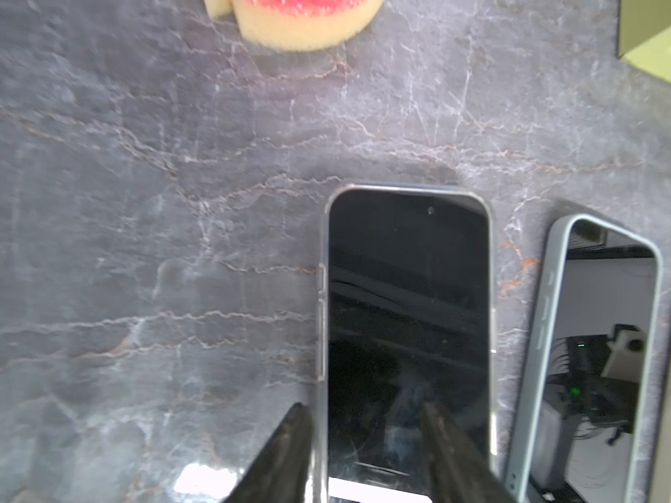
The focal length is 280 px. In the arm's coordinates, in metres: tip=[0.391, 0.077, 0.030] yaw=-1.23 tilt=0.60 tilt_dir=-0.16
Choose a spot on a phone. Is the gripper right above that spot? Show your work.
Phone: at (406, 285)
Where the gripper would land: (354, 394)
Error right in the image ≈ 0.023 m
Error up in the image ≈ 0.040 m
Image right, in the arm's axes = (cos(yaw), sin(yaw)) = (cos(-1.23), sin(-1.23)) = (0.334, -0.942)
Image up, in the arm's axes = (-sin(yaw), cos(yaw)) = (0.942, 0.334)
Move = error right × image right + error up × image up = 0.023 × (0.334, -0.942) + 0.040 × (0.942, 0.334) = (0.045, -0.008) m
Goal = tip + move = (0.391, 0.077) + (0.045, -0.008) = (0.436, 0.069) m
Distance to move = √(0.045² + (-0.008)²) = 0.046 m
Lined up (within 0.02 m)? 0.046 ≥ 0.02, so no
